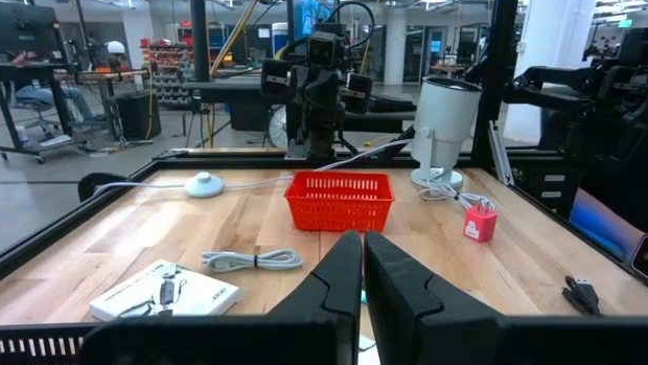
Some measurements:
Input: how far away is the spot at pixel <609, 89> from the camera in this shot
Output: The depth is 24.3in.
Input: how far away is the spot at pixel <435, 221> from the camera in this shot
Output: The depth is 21.2in.
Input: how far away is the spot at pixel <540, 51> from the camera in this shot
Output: The depth is 117.3in.
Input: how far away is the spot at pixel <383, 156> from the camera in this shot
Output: The depth is 30.7in.
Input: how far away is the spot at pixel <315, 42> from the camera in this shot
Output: The depth is 21.8in.
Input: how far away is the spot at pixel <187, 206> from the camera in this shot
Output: The depth is 23.3in.
